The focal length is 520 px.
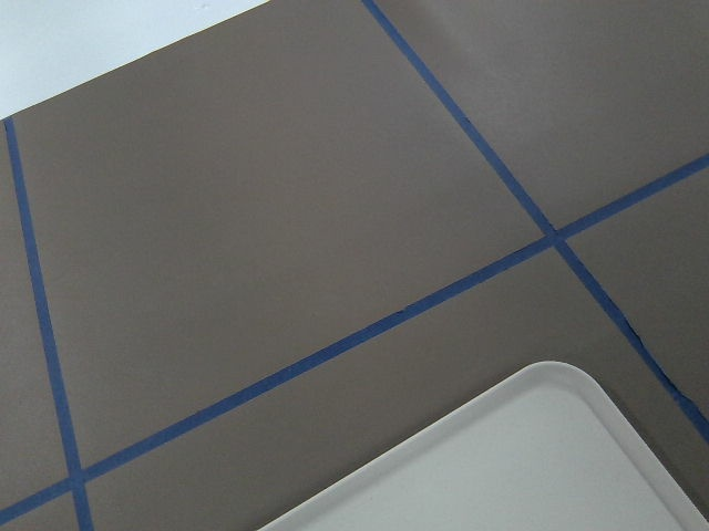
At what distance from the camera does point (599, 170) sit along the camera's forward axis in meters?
0.42

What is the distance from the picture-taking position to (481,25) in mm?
511

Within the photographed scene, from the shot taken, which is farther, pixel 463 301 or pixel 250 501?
pixel 463 301

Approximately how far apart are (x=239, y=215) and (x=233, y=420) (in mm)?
177

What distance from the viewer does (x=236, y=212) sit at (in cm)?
45.3

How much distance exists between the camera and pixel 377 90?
1.618 feet

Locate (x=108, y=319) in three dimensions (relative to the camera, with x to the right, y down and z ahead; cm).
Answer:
(-20.4, 4.2, 42.5)

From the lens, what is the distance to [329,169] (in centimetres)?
46.0

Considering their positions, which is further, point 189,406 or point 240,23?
point 240,23

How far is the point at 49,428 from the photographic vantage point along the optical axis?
39.1cm

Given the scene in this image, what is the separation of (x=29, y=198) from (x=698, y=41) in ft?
2.11

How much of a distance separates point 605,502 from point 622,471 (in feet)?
0.07

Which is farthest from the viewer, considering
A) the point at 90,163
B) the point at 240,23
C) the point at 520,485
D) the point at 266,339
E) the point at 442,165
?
the point at 240,23

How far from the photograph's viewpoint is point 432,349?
0.38 m

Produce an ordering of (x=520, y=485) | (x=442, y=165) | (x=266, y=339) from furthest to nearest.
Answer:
(x=442, y=165) → (x=266, y=339) → (x=520, y=485)

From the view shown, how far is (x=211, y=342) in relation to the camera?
1.325 feet

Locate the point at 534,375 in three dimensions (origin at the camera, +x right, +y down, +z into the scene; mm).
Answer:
(124, 74, 356)

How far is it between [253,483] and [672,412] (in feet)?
0.94

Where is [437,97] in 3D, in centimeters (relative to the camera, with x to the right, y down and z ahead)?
(7.6, -15.9, 48.0)

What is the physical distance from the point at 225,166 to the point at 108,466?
26.7cm

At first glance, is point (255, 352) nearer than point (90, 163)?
Yes

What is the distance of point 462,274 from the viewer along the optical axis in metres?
0.40

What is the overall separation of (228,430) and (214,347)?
0.07 meters
